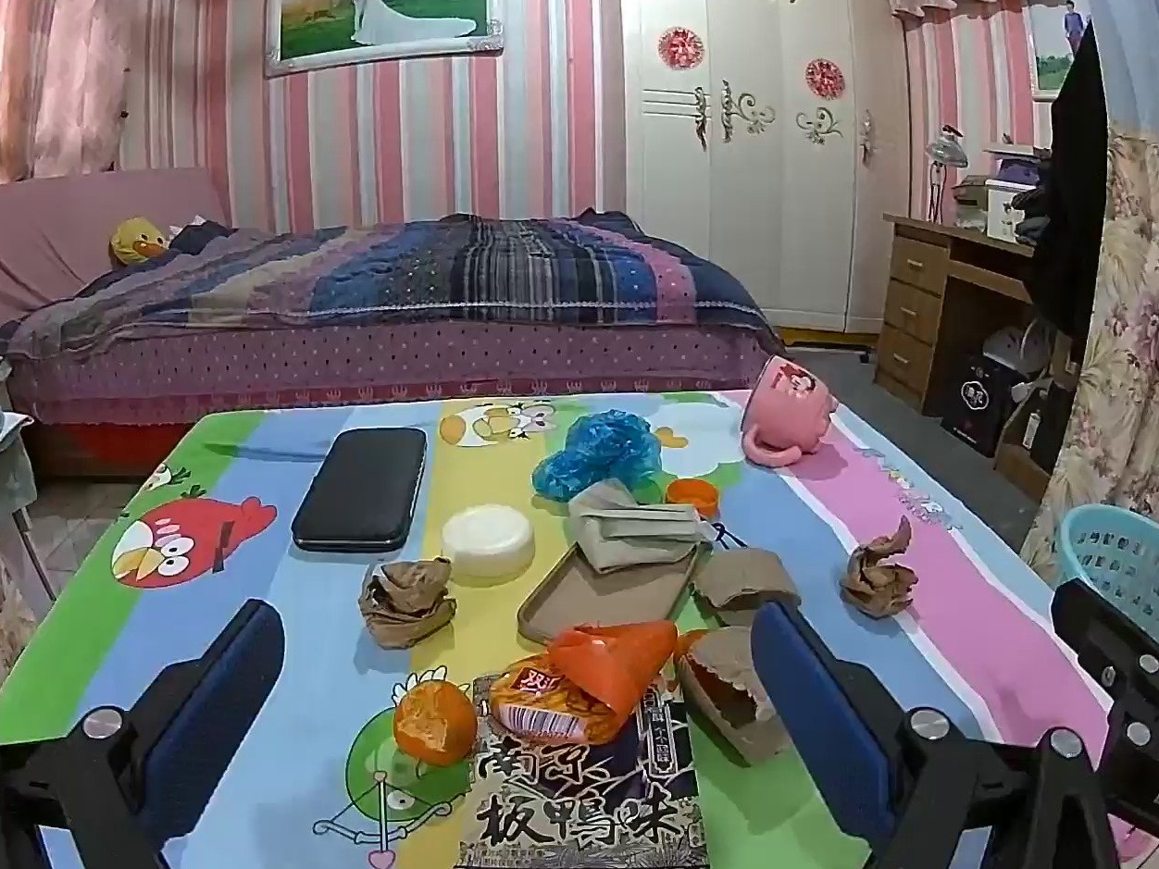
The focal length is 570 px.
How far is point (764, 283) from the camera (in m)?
2.480
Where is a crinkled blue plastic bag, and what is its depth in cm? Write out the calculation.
Pixel: (592, 453)
Edge pixels: (537, 465), (658, 442)
Apparent size = sqrt((658 - 537)^2 + (465 - 442)^2) = 123 px
True size: about 9.1 cm
Distance from the camera = focal length * true size / apparent size = 570 * 9.1 / 123 = 42.2 cm
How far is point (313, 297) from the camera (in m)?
1.193
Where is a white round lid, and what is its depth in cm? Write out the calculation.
Pixel: (488, 538)
Edge pixels: (441, 553), (535, 537)
Apparent size = sqrt((535 - 441)^2 + (553 - 537)^2) = 95 px
True size: about 5.9 cm
Distance from the camera = focal length * true size / apparent size = 570 * 5.9 / 95 = 35.4 cm
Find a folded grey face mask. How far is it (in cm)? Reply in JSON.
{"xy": [629, 532], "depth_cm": 34.4}
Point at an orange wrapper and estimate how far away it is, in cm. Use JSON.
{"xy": [587, 679], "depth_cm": 21.5}
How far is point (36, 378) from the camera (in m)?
1.184
